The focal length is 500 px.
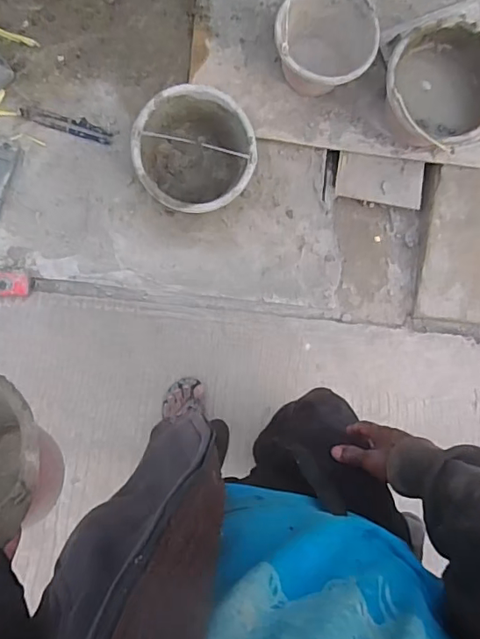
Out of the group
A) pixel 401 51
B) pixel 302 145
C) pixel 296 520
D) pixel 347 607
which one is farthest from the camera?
pixel 302 145

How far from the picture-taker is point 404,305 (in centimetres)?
137.2

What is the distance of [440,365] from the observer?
53.80 inches

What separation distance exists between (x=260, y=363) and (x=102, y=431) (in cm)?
42.7

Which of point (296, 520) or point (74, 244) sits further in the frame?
point (74, 244)

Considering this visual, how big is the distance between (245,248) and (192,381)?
0.37 meters

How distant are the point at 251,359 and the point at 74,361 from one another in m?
0.44

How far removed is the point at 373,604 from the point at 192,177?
1.06m

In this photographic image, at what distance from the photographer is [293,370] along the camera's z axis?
51.71 inches

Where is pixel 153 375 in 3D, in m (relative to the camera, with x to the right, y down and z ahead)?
(-0.218, 0.141, 1.263)

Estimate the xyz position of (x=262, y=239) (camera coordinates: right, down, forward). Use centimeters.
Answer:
(6.0, -20.9, 132.0)

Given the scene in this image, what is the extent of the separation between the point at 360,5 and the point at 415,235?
1.902ft

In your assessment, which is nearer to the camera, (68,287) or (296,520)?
(296,520)

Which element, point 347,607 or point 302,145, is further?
point 302,145

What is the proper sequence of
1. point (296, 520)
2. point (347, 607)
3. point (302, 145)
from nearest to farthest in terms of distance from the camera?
point (347, 607) → point (296, 520) → point (302, 145)

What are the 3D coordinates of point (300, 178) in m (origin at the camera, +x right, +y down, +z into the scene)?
(0.160, -0.374, 1.333)

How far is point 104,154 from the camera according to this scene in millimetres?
1254

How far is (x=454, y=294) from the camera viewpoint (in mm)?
1371

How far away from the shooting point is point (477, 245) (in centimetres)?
136.6

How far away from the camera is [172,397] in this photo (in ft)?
4.06

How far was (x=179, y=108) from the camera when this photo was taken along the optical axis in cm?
114.1

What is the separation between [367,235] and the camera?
137.4 centimetres

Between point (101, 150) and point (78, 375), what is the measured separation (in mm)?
560
